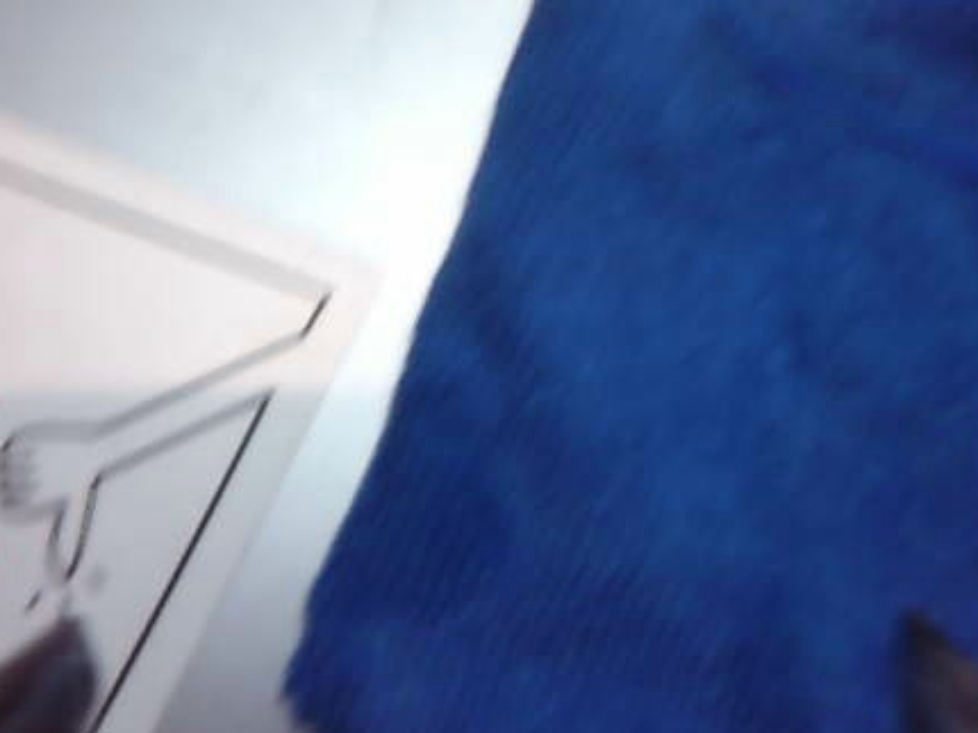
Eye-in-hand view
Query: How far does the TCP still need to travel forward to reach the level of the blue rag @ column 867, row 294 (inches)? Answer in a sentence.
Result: The along-axis distance from the fingertips to the blue rag @ column 867, row 294 works out to 2.4 inches.
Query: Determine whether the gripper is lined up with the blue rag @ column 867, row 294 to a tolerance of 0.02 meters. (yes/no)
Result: No
